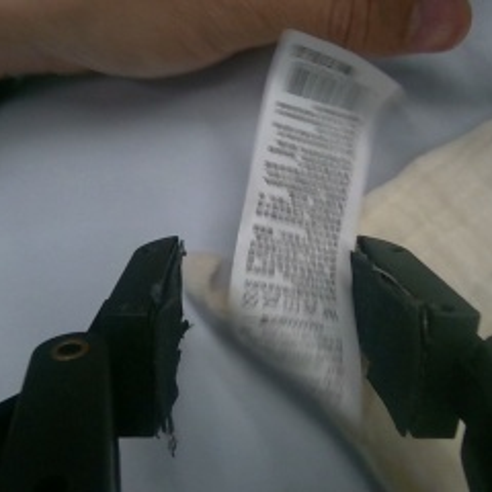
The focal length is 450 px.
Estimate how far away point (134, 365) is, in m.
0.072
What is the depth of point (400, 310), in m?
0.075
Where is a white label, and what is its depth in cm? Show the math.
Position in the image: (326, 89)
Endpoints: (292, 373), (330, 45)
Apparent span = √((330 - 292)² + (373 - 45)²) = 330 px
Real span ≈ 9.2 cm
Distance = focal length · real span / apparent span = 450 · 9.2 / 330 = 12.5 cm
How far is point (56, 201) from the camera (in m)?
0.147
